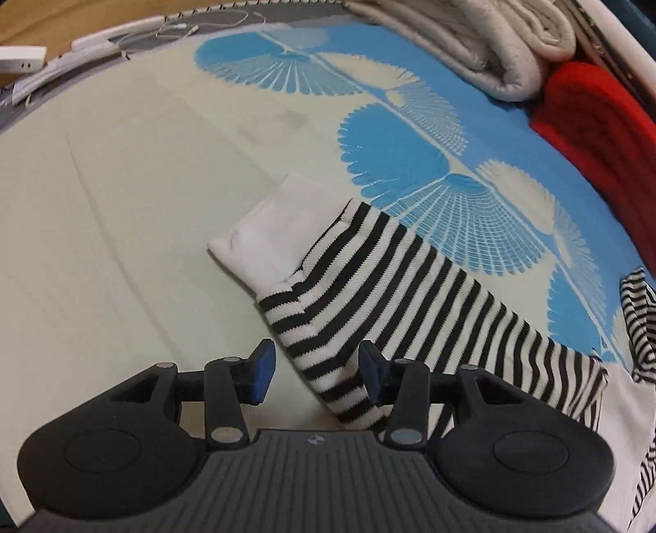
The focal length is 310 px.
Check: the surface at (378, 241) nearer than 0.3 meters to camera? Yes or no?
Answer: Yes
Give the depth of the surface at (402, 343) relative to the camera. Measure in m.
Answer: 0.176
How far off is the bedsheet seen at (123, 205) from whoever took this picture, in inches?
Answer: 7.4
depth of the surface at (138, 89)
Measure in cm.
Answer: 24.7
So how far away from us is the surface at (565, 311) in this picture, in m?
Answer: 0.226
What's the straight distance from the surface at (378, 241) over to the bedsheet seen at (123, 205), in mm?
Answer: 189
